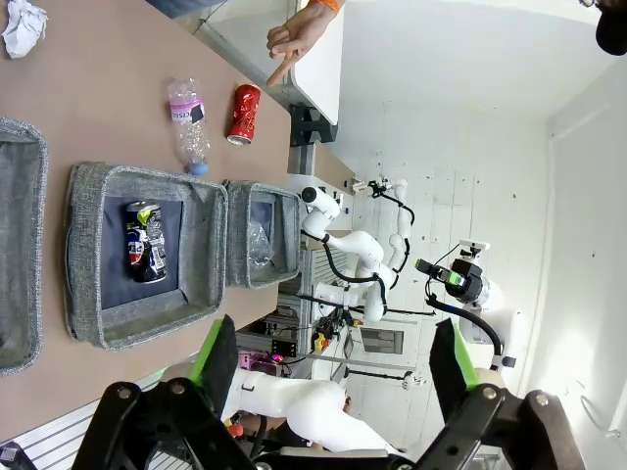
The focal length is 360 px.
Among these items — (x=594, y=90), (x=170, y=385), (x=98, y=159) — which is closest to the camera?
(x=170, y=385)

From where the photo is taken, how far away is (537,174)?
3.164 m

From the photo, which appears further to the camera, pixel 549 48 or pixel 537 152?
pixel 537 152

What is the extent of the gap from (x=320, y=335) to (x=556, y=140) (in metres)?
3.022

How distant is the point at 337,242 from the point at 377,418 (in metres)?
2.752

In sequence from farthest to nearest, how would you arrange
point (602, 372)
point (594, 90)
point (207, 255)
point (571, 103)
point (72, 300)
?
point (571, 103) > point (594, 90) > point (602, 372) > point (207, 255) > point (72, 300)

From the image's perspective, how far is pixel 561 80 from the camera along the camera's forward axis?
2.241m

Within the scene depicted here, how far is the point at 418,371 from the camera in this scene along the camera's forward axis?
3188 mm

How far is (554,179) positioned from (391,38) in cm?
219.8

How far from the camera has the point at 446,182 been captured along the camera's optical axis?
3441mm

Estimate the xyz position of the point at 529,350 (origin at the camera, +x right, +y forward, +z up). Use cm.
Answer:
(224.7, 319.3, -117.1)

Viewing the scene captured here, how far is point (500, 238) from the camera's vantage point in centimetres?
330.2

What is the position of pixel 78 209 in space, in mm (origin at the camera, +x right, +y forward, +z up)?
(-273, 342, 35)

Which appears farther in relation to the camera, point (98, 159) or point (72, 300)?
point (98, 159)

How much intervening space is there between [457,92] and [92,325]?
134.54 inches

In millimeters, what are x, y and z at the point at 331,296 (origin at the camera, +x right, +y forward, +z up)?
(80, 2041, -326)

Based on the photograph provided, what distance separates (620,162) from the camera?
1.850 meters

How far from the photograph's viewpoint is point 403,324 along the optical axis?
3.262m

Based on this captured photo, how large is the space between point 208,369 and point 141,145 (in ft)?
1.551

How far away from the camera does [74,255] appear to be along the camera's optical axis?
346mm

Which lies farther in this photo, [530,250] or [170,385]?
[530,250]

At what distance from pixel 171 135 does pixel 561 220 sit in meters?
3.489

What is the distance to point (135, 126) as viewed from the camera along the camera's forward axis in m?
0.461
